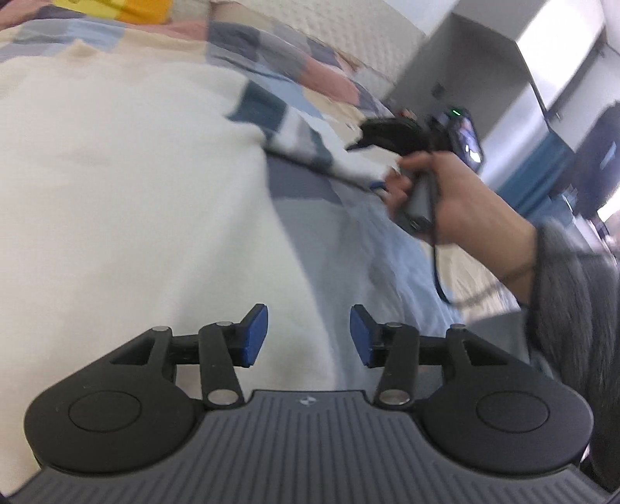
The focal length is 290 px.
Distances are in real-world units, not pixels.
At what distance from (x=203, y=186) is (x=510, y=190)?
2.151 m

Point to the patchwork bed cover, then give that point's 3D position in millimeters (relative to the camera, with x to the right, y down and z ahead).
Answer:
(310,78), at (-5, -543, 842)

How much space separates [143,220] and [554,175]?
2.277 m

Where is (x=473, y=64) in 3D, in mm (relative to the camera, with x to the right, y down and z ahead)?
(1010, -1127, 1356)

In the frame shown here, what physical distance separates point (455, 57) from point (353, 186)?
1561mm

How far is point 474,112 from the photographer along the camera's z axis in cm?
142.8

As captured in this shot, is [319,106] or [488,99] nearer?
[319,106]

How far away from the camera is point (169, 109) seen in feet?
1.068

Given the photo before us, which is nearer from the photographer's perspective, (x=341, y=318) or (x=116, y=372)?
(x=116, y=372)

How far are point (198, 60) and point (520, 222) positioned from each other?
2.444 feet

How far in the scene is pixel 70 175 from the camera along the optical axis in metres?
0.188

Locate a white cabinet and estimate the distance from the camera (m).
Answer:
[504, 78], 1.209 m

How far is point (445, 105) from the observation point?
5.169 ft

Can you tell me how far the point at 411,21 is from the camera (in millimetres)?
1110

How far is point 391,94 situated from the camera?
1445 millimetres

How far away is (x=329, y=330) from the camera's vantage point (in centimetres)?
26.7

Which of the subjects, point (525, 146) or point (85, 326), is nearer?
point (85, 326)

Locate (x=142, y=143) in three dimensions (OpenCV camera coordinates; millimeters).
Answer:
(-180, -108, 258)

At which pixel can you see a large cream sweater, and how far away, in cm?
(128, 202), 20.8 cm

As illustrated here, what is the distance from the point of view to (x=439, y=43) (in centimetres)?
124.7
